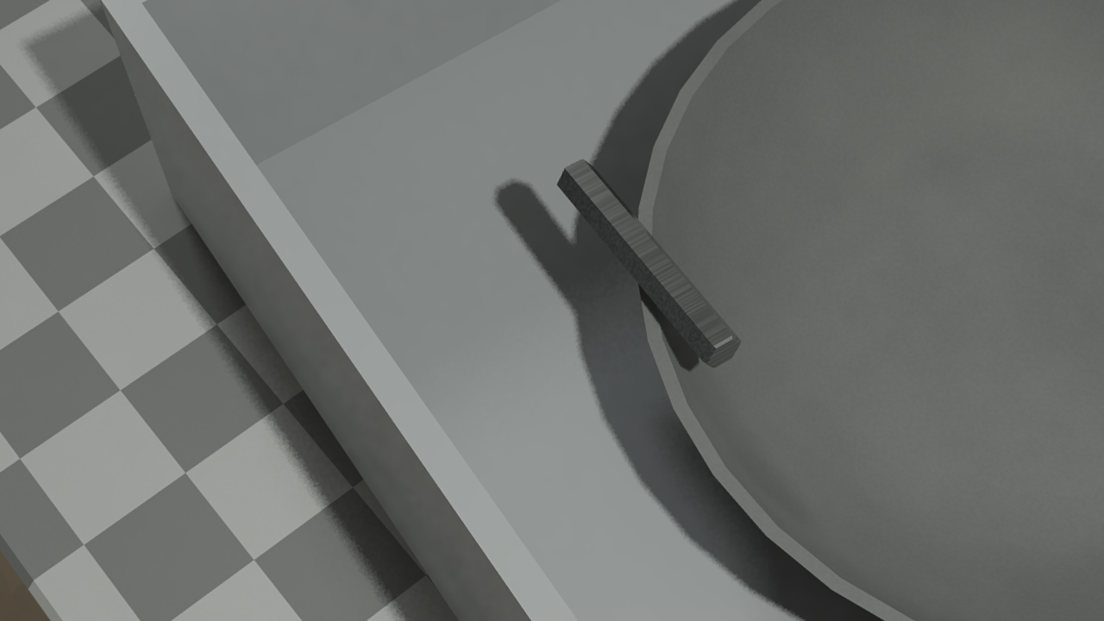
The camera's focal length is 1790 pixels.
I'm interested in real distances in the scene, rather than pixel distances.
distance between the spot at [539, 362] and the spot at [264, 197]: 3.5 in
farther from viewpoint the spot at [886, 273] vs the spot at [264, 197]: the spot at [886, 273]
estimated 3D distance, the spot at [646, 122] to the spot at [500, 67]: 1.6 in
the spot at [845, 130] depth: 16.5 in
